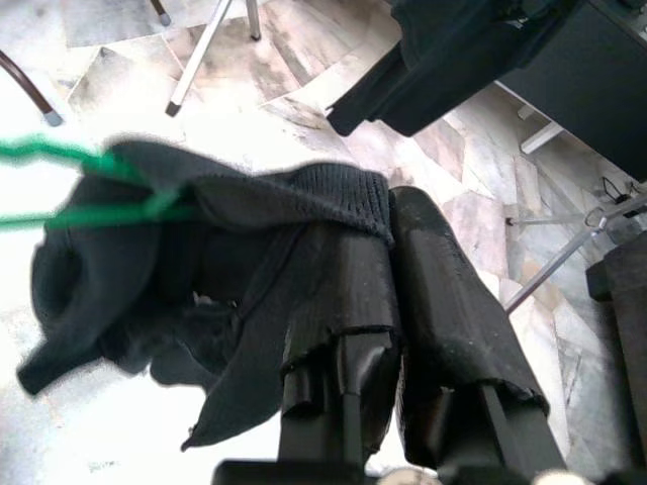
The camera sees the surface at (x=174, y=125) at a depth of 939 millimetres.
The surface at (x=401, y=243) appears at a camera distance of 69 millimetres.
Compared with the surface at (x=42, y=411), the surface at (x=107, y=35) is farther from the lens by 317 millimetres.
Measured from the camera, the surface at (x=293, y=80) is 1194 millimetres away.
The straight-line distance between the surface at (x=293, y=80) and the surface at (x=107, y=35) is 482 millimetres.
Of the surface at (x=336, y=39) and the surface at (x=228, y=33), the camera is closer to the surface at (x=228, y=33).
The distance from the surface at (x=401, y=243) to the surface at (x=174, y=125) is 978 millimetres.
